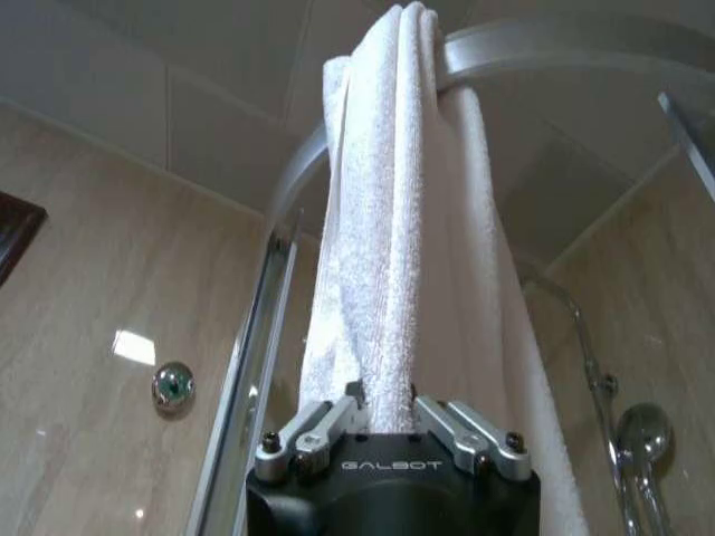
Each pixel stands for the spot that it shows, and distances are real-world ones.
**Work out how far the spot at <112, 489> is from the spot at <118, 293>.**
13.4 in

**In the actual world, the spot at <285, 259> is how far from the spot at <48, 88>?**
31.0 in

**Distance of the spot at <48, 88> from the lens?**
36.5 in

**So how far away from us is the spot at <285, 259> in this picture?**
26.5 in

